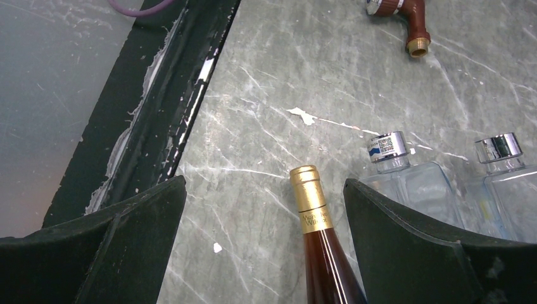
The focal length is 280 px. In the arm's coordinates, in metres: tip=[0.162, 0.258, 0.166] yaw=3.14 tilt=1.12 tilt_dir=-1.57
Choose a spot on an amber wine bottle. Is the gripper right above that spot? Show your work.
Amber wine bottle: at (330, 278)
Going straight down, the gripper lands at: (269, 203)
Error right in the picture ≈ 0.055 m
Error up in the picture ≈ -0.068 m
Picture right, in the arm's axes = (cos(yaw), sin(yaw)) = (cos(3.14), sin(3.14)) = (-1.000, 0.002)
Picture up, in the arm's axes = (-sin(yaw), cos(yaw)) = (-0.002, -1.000)
Move = error right · picture right + error up · picture up = 0.055 · (-1.000, 0.002) + (-0.068) · (-0.002, -1.000) = (-0.055, 0.068) m
Goal = tip + move = (0.162, 0.258) + (-0.055, 0.068) = (0.107, 0.326) m
Distance to move = √((-0.055)² + 0.068²) = 0.087 m
Lined up (within 0.02 m)? 0.087 ≥ 0.02, so no
